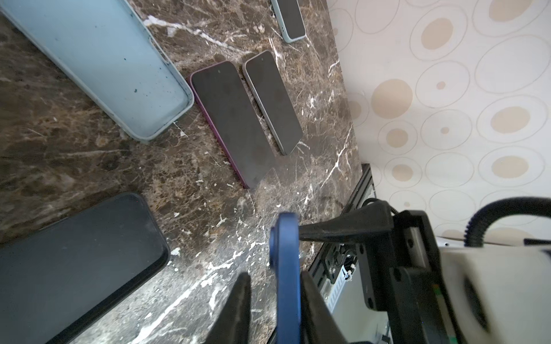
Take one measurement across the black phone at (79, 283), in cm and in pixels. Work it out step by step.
Real size ≈ 7.5 cm
Edge pixels: (52, 224), (96, 321)
Size in pixels = √((96 - 52)² + (321 - 224)²) = 107 px
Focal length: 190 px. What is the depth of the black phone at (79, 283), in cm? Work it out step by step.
Depth = focal length × real size / size in pixels = 190 × 7.5 / 107 = 13.3 cm
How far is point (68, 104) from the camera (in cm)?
14.4
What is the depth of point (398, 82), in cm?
53.6
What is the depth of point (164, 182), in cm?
18.9
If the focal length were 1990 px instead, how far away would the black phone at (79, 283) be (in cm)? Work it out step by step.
Depth = focal length × real size / size in pixels = 1990 × 7.5 / 107 = 139.5 cm
